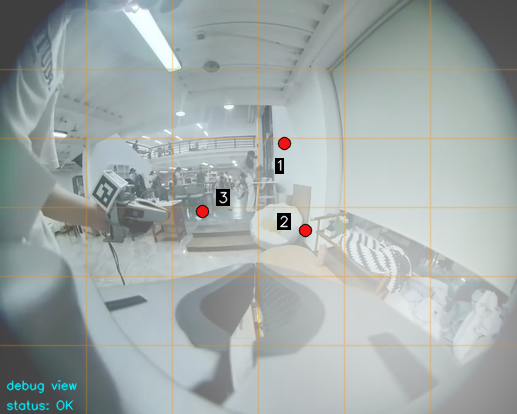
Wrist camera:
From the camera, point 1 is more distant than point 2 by 2.4 feet.
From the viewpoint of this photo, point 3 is 10.9 feet away.
